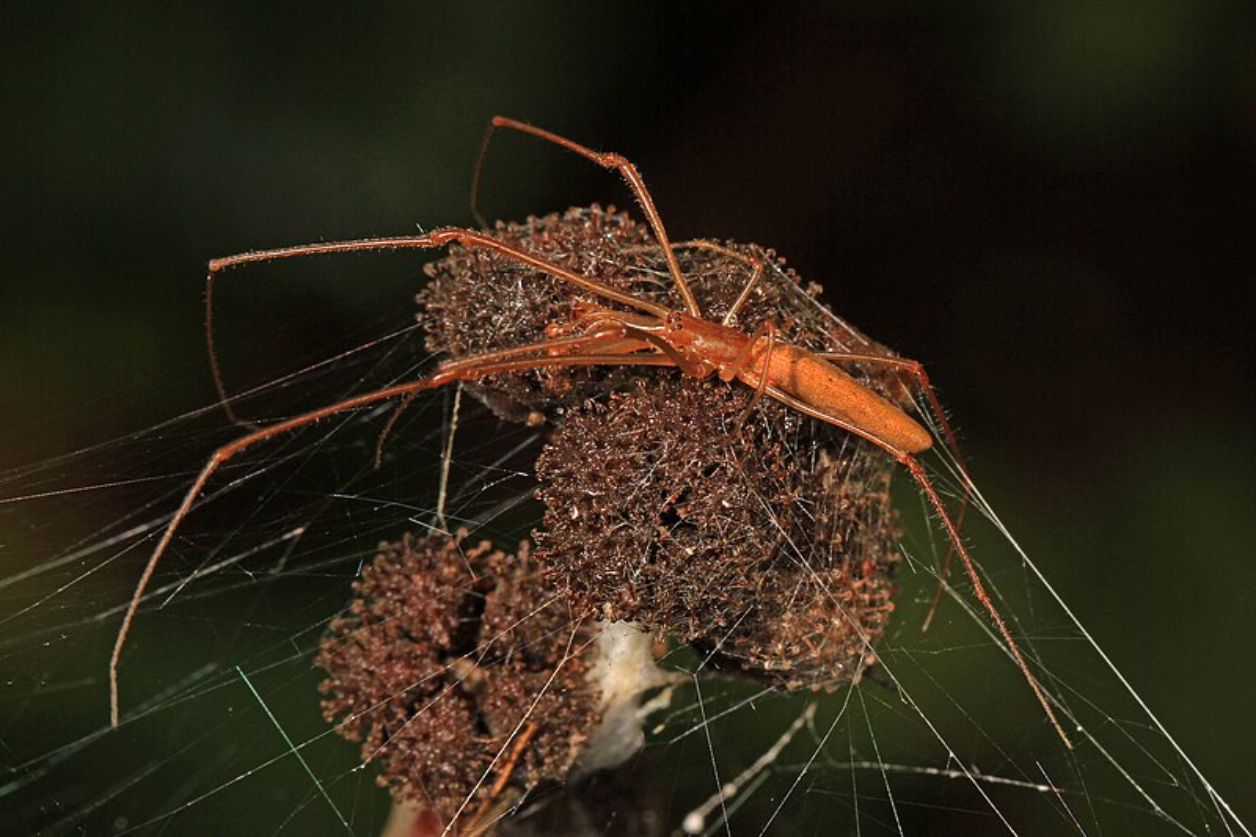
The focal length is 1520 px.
The distance from the camera to the spider is 73 mm.
As far as I can tell, point column 641, row 489 is 67 mm from the camera.
The photo places point column 104, row 365 at a depth of 96 mm.
From where the picture was taken, point column 798, row 570 is about 70 mm away.
Measured from the camera, point column 619, row 451 is 68 mm away.
The spider at column 635, row 344 and point column 619, row 451 are 7 mm apart.
distance from point column 798, row 570 to point column 641, row 489 is roughly 9 mm
